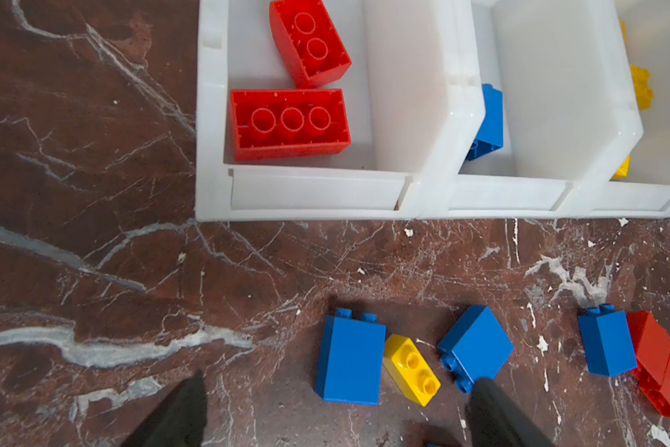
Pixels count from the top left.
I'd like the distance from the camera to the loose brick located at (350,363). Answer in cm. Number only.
19.7

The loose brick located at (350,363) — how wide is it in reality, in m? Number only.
0.034

